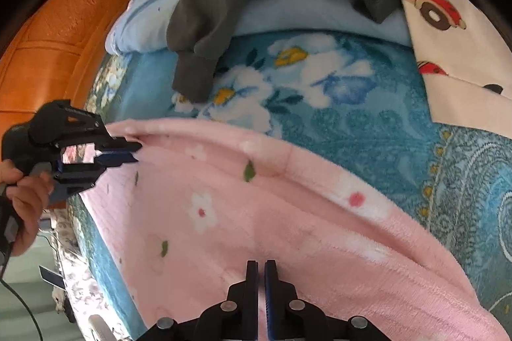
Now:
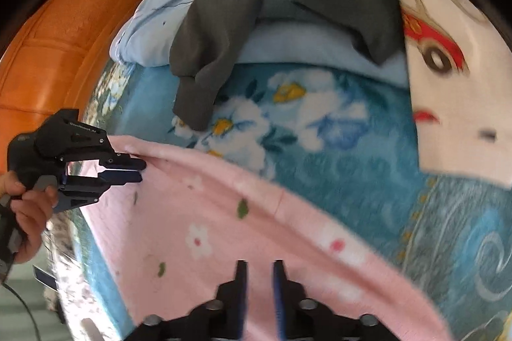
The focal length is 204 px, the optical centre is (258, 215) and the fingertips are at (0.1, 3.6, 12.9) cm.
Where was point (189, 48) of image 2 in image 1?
[185, 24]
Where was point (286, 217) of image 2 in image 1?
[297, 173]
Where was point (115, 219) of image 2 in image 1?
[117, 204]
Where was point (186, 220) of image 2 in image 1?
[188, 191]
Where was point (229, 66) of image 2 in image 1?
[228, 37]
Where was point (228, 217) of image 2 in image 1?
[233, 181]
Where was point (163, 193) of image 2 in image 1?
[164, 169]
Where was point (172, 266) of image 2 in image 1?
[175, 244]
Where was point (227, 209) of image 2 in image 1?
[232, 174]
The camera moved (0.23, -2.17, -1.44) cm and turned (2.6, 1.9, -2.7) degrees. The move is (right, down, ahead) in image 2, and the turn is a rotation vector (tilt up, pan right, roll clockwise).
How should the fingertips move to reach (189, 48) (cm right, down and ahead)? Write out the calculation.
Same point in image 1: (185, 24)
Lens distortion: too large to triangulate
Estimated depth ≈ 16.0 cm
Right of the camera ≈ -7.8 cm
Down from the camera ≈ -18.7 cm
Offset = (right, down, depth) - fingertips = (-7.8, -18.7, 16.0) - (0.1, 3.6, 12.9) = (-7.9, -22.3, 3.1) cm
Between the fingers? no
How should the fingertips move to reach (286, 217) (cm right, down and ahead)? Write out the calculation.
Same point in image 1: (297, 173)
Lens distortion: small
With the camera's turn undone = (297, 173) rotated by (-2.6, -1.9, 2.7) degrees = (291, 184)
Disparity in y = 184 - 217 = -33 px
Pixels from centre = 184 - 215 = -31 px
Depth = (focal length * move down - pixels from centre * move ahead) / disparity = (204 * (-2.17) - (-31) * (-1.44)) / (-33) = (-442.68 - 44.64) / (-33) = -487.32 / (-33) = 14.8 cm
Right of the camera = (x - centre x) * depth / focal length = (286 - 258) * 14.8 / 204 = 2.0 cm
Down from the camera = (y - centre y) * depth / focal length = (217 - 215) * 14.8 / 204 = 0.1 cm
Offset = (right, down, depth) - fingertips = (2.0, 0.1, 14.8) - (0.1, 3.6, 12.9) = (1.9, -3.5, 1.9) cm
Between the fingers? no
